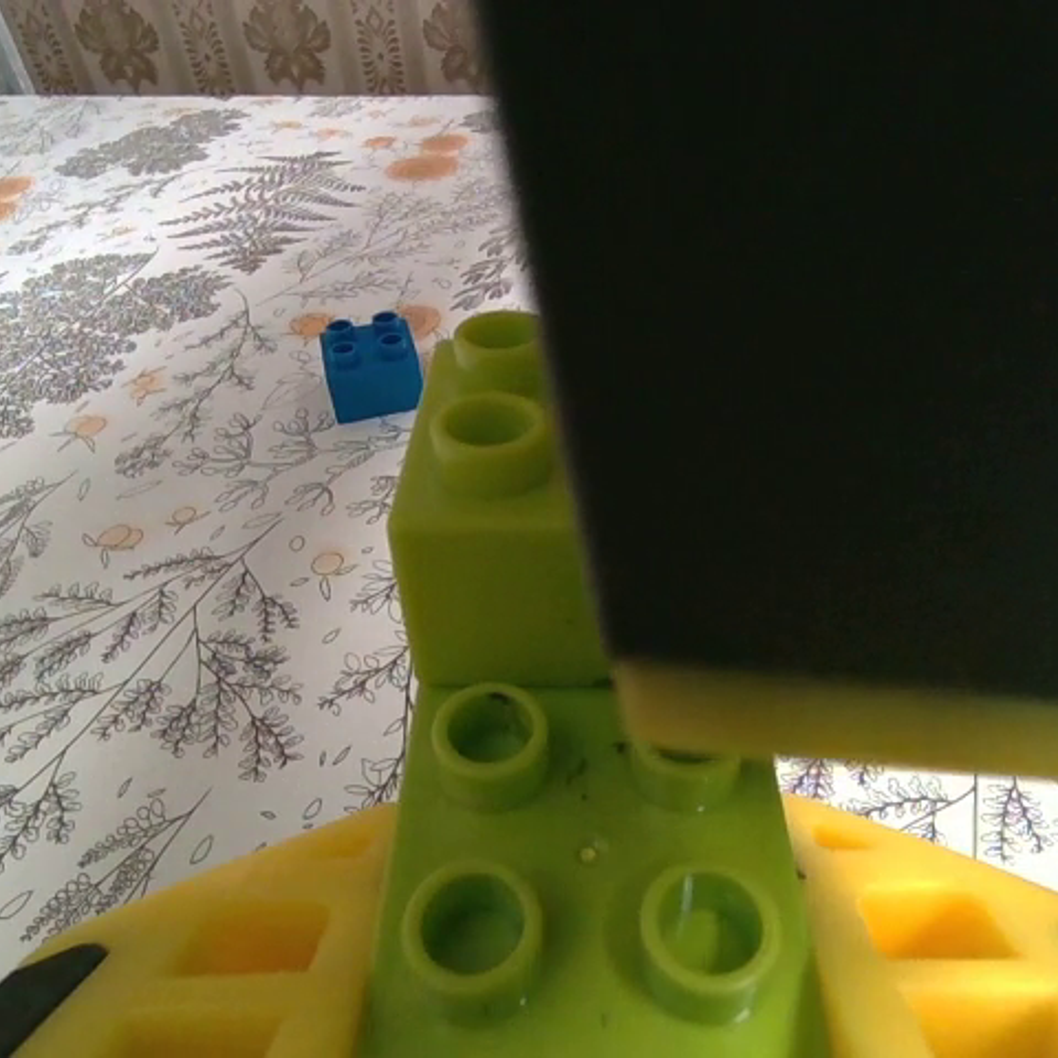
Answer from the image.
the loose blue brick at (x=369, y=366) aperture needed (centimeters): 3
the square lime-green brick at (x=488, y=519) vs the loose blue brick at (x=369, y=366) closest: square lime-green brick
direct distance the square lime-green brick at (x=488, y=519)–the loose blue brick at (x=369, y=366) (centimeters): 24
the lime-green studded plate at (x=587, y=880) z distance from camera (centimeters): 6
